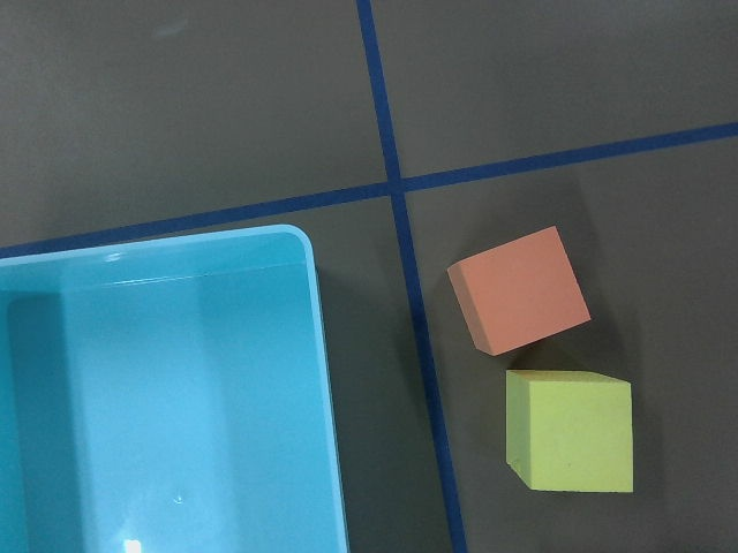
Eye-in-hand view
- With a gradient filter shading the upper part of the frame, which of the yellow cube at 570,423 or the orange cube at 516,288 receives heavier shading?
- The orange cube
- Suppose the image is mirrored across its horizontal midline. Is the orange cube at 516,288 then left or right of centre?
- Right
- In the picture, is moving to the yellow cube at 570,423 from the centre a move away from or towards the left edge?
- Away from
